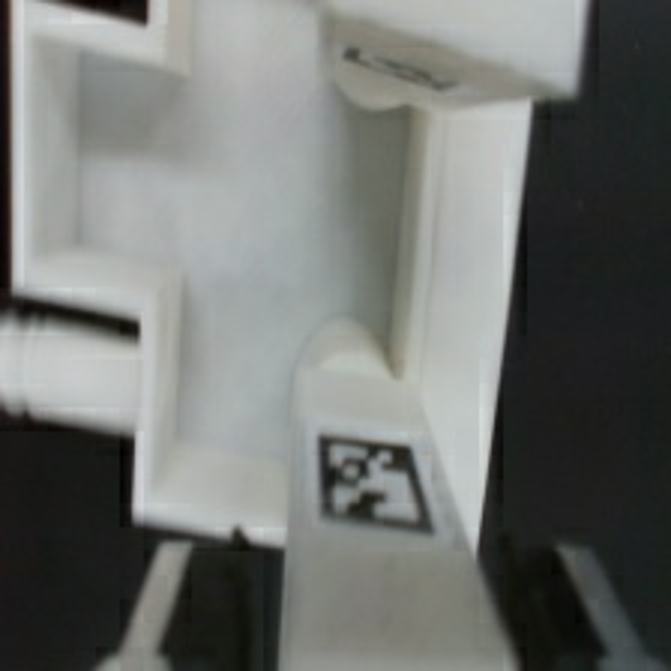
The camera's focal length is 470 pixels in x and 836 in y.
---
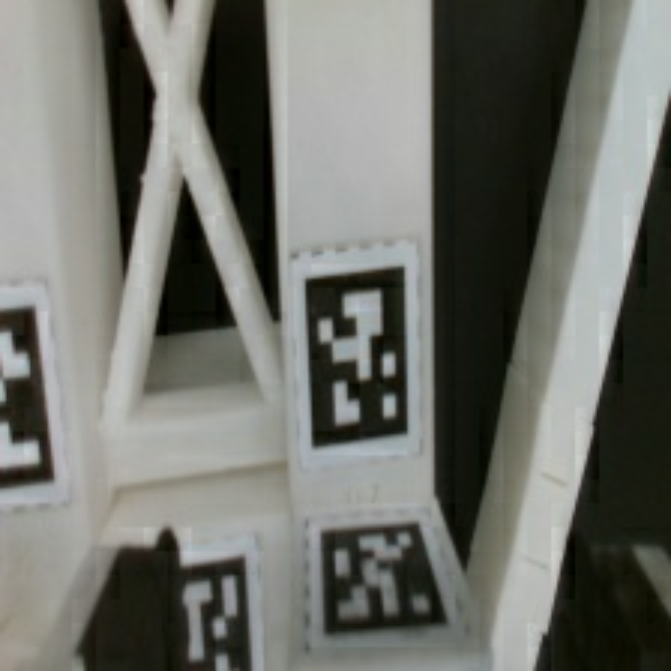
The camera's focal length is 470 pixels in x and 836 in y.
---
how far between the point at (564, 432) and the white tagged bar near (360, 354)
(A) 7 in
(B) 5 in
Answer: (B)
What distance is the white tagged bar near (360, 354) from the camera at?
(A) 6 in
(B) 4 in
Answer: (B)
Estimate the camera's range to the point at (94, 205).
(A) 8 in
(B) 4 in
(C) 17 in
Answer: (B)
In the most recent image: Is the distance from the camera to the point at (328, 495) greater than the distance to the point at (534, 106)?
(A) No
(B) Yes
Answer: (A)
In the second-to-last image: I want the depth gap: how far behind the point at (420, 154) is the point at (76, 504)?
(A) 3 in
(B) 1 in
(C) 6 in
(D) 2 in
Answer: (B)
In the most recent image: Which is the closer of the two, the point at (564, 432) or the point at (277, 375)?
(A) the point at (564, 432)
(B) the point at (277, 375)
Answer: (B)
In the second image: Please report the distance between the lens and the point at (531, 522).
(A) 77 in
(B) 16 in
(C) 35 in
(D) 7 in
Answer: (D)
